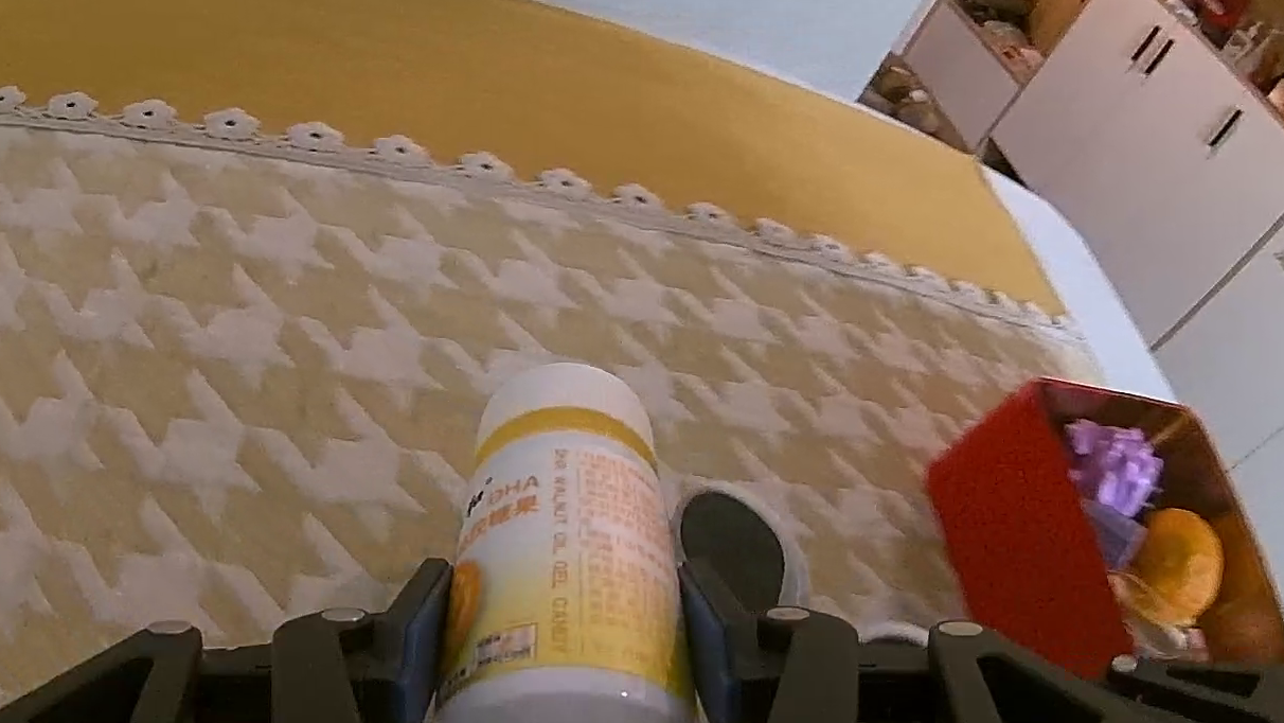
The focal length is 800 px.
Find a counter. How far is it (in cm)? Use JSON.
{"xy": [150, 370], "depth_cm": 20.9}
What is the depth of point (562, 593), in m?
0.115
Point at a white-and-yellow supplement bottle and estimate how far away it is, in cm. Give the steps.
Location: (569, 561)
Edges: (453, 580), (677, 580)
Span in pixels = 677 − 453 = 224 px
Actual span ≈ 3.6 cm
Distance = focal length × actual span / span in pixels = 800 × 3.6 / 224 = 12.9 cm
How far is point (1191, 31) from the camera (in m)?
1.540
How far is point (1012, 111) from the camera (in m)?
2.229
